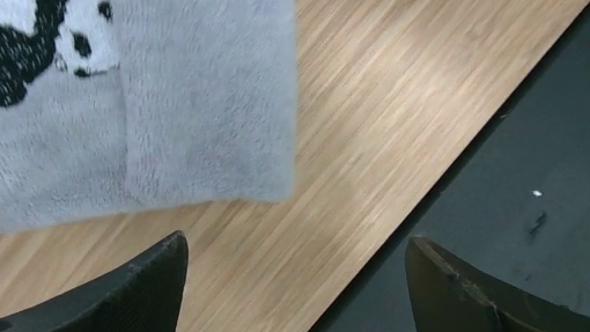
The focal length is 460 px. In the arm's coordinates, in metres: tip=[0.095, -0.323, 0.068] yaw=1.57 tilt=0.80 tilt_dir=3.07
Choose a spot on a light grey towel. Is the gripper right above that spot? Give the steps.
Light grey towel: pixel (118, 64)
Spot straight below the gripper: (292, 222)
Gap right in the picture ≈ -0.069 m
Gap up in the picture ≈ 0.066 m
Picture right, in the arm's axes = (cos(yaw), sin(yaw)) = (cos(1.57), sin(1.57)) = (0.001, 1.000)
Picture up, in the arm's axes = (-sin(yaw), cos(yaw)) = (-1.000, 0.001)
Move = gap right × picture right + gap up × picture up = -0.069 × (0.001, 1.000) + 0.066 × (-1.000, 0.001) = (-0.066, -0.069) m
Goal = tip + move = (0.095, -0.323) + (-0.066, -0.069) = (0.029, -0.392) m
Distance to move = √((-0.066)² + (-0.069)²) = 0.095 m
Lined up (within 0.02 m)? 0.095 ≥ 0.02, so no
